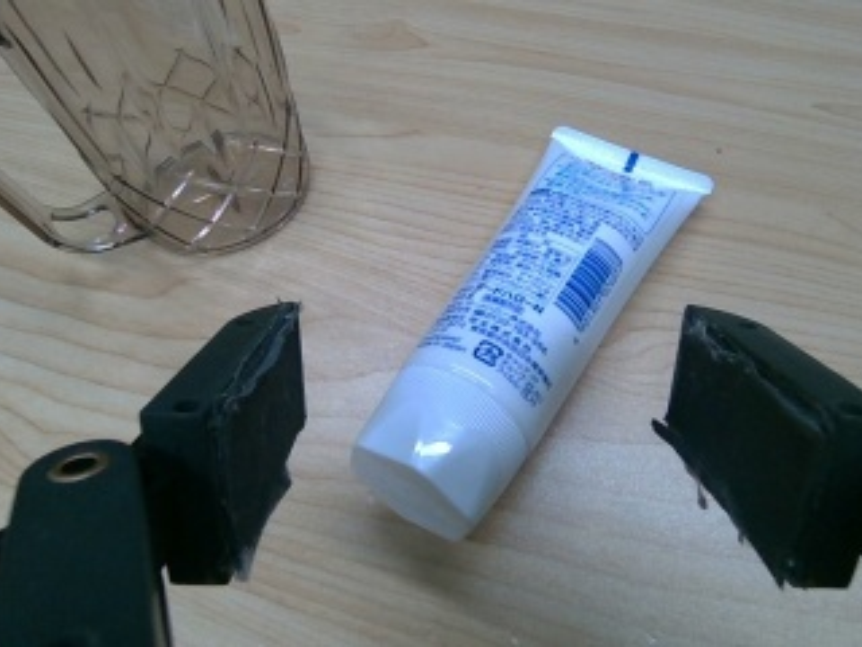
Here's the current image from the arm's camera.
Query: Is it false or true that the white plastic toothpaste tube lies on the side of the mug opposite the right?
A: false B: true
Result: A
Query: If an object sitting exactly at the photo's centre swapped places with the mug, which way would that object move, right or left?
A: right B: left
Result: B
Query: Which has less clearance from the photo's bottom edge, the mug or the white plastic toothpaste tube?
A: the mug B: the white plastic toothpaste tube
Result: B
